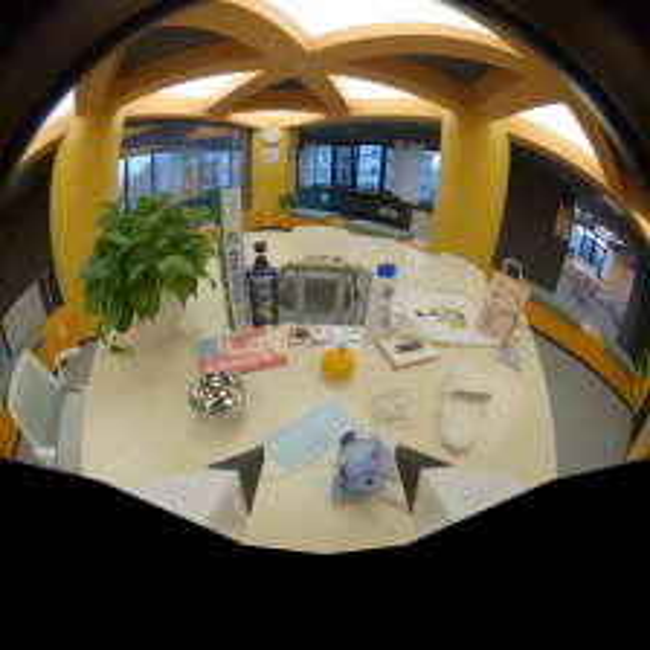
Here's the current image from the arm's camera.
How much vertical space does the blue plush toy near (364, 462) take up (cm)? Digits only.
6.9
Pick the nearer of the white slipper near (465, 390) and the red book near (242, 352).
white slipper
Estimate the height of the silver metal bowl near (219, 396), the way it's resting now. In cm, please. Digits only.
6.4
